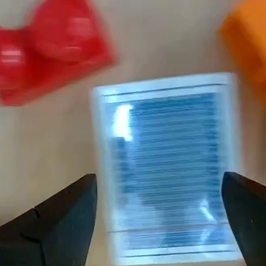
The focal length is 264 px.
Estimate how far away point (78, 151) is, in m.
0.148
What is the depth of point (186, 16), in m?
0.137
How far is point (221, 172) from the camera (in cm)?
12.5
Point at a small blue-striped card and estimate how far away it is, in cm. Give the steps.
Pixel: (166, 164)
Endpoints: (161, 78), (180, 262)
Size in the image = √((180 − 161)² + (262 − 78)²) = 185 px
Physical size ≈ 9.0 cm
Distance from the camera = focal length × physical size ÷ size in the image = 264 × 9.0 ÷ 185 = 12.8 cm
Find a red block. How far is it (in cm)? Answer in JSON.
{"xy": [39, 56], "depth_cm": 11.6}
